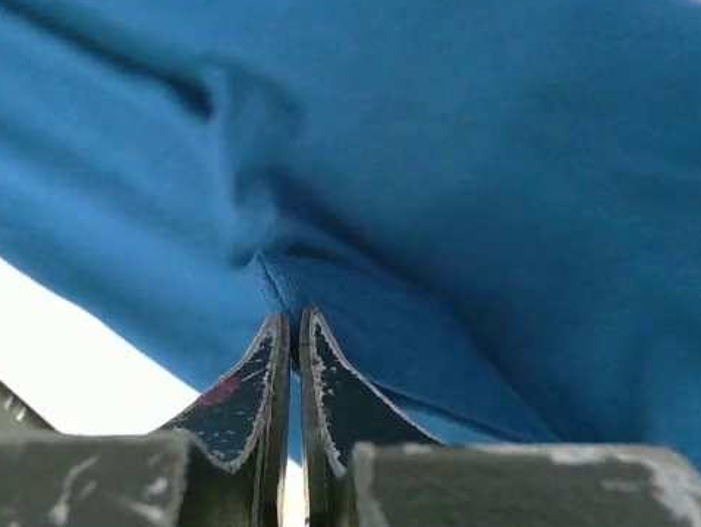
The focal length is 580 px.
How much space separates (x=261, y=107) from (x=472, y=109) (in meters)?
0.07

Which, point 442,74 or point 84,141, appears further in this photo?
point 84,141

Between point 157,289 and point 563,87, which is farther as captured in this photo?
point 157,289

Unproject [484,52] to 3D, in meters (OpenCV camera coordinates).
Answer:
(0.036, -0.057, 0.154)

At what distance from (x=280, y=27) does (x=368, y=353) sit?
0.10 m

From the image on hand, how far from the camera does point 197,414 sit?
0.08 meters

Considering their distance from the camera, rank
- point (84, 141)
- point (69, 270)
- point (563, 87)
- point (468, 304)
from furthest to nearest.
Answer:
point (69, 270), point (84, 141), point (468, 304), point (563, 87)

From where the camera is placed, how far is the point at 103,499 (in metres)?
0.03

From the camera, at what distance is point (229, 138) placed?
187 millimetres

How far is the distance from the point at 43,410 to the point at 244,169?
8.05 inches

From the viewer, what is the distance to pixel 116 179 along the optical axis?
8.57 inches

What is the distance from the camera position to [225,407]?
3.36 inches

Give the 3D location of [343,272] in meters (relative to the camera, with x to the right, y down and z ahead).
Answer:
(-0.002, 0.003, 0.187)

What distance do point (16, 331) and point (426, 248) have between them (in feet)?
0.73

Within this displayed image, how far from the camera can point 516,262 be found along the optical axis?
0.574 feet

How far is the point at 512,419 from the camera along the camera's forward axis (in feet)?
0.59

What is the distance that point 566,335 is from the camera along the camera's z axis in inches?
7.03

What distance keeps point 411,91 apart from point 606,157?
55mm

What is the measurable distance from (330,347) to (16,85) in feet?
0.61

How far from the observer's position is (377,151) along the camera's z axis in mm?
175

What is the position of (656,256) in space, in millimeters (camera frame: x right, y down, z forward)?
(83, -2, 161)

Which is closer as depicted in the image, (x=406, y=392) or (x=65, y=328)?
(x=406, y=392)

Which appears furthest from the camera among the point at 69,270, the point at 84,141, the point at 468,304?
the point at 69,270
